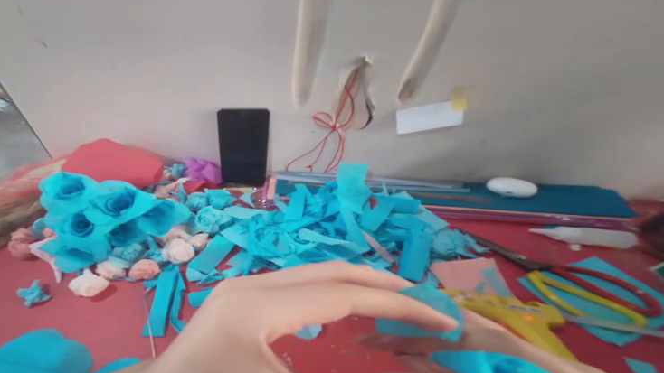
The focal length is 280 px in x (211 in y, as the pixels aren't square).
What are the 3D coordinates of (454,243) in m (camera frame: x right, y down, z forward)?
(0.149, 0.099, 0.406)

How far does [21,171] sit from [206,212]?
360mm

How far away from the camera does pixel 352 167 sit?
41.0cm

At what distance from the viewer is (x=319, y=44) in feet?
1.25

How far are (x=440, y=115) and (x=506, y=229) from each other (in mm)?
226

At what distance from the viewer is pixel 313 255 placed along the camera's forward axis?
336 millimetres

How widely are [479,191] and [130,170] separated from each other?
0.54 meters

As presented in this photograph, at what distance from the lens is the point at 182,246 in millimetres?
295

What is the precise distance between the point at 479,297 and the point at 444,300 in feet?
0.86

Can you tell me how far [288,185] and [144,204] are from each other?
23.6 centimetres

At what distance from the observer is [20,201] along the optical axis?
31.0 cm

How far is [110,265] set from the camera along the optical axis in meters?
0.26

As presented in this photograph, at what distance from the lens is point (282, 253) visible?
325 mm

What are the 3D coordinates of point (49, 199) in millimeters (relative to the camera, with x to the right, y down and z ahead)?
(-277, 10, 224)

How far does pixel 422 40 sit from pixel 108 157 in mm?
419

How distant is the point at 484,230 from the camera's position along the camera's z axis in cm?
46.2

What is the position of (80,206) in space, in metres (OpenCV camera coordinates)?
(-0.252, 0.020, 0.236)

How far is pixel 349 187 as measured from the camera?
0.40 metres
